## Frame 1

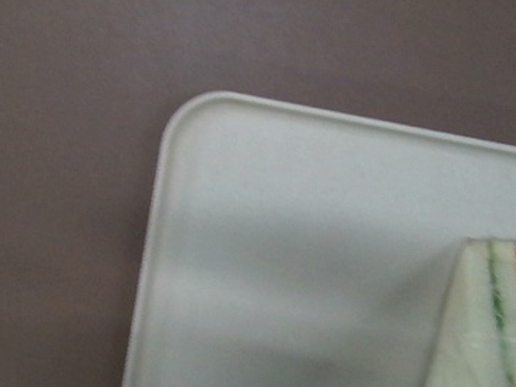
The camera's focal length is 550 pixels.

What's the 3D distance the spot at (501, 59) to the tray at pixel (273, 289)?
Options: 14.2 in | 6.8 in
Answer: 6.8 in
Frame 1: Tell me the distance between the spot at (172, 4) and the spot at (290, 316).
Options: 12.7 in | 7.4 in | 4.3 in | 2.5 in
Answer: 7.4 in
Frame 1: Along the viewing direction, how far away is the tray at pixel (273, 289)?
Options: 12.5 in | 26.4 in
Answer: 12.5 in
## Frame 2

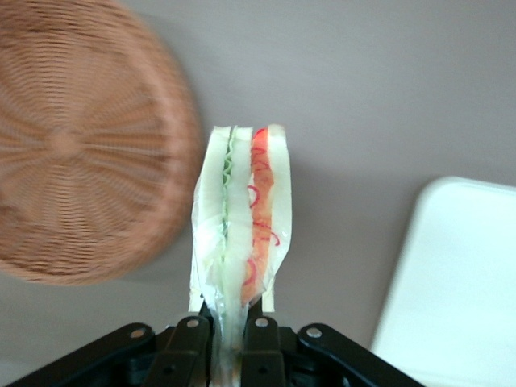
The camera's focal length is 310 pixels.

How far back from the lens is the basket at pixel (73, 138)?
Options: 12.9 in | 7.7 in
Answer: 12.9 in
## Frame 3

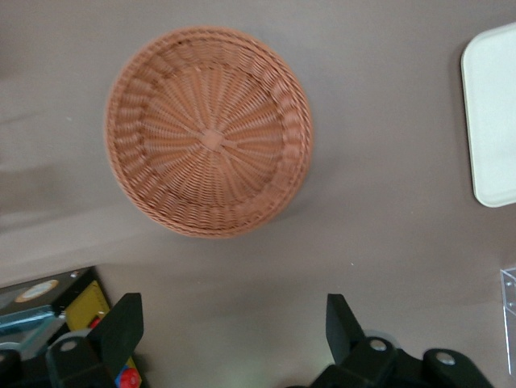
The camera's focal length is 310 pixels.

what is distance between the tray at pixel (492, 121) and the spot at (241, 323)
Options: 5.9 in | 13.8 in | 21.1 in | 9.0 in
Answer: 21.1 in
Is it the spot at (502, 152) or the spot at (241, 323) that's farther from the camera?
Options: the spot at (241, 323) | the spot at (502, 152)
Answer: the spot at (241, 323)
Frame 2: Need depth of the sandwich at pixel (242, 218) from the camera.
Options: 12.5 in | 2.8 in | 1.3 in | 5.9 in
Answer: 5.9 in
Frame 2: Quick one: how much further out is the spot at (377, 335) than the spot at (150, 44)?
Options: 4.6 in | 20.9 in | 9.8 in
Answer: 4.6 in
